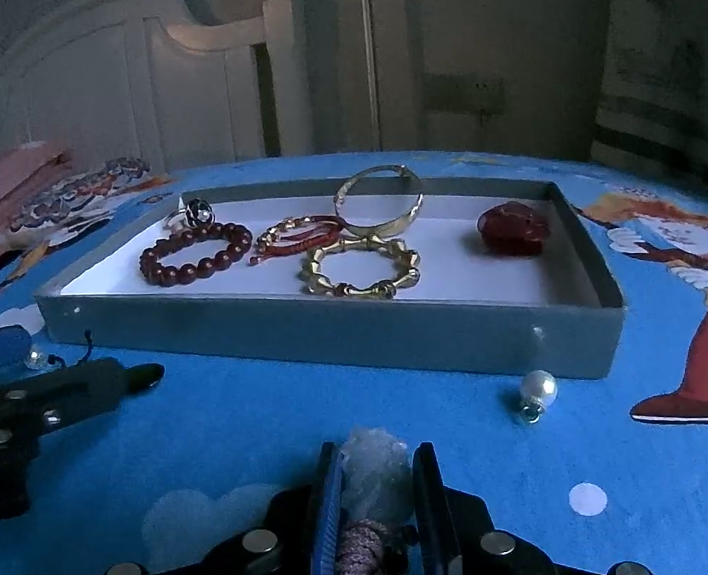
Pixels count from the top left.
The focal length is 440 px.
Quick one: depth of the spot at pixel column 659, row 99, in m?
0.525m or so.

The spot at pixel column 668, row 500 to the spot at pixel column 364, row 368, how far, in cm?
Just about 12.5cm.

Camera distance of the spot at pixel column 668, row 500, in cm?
10.0cm from the camera.

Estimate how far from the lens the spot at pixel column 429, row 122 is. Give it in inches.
Around 37.7in.

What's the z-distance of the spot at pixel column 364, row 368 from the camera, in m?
Approximately 0.175m.

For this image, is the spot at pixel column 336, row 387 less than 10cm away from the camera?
nope

